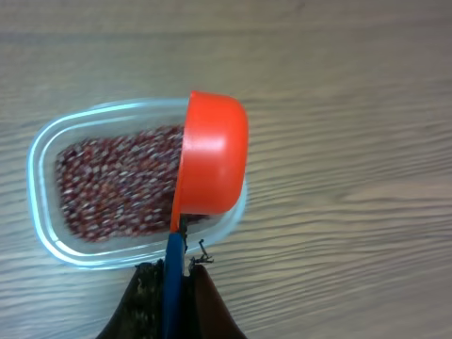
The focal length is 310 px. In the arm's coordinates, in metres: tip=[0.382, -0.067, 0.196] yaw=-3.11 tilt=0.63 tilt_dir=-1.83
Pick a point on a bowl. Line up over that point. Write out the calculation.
Bowl: pixel (119, 118)
Going straight down, the gripper lands at: (145, 247)
Error right in the image ≈ -0.023 m
Error up in the image ≈ 0.097 m
Image right, in the arm's axes = (cos(yaw), sin(yaw)) = (cos(-3.11), sin(-3.11)) = (-1.000, -0.032)
Image up, in the arm's axes = (-sin(yaw), cos(yaw)) = (0.032, -1.000)
Move = error right × image right + error up × image up = -0.023 × (-1.000, -0.032) + 0.097 × (0.032, -1.000) = (0.026, -0.096) m
Goal = tip + move = (0.382, -0.067) + (0.026, -0.096) = (0.408, -0.163) m
Length of the move = √(0.026² + (-0.096)²) = 0.099 m
Already lined up (within 0.02 m)? 0.099 ≥ 0.02, so no
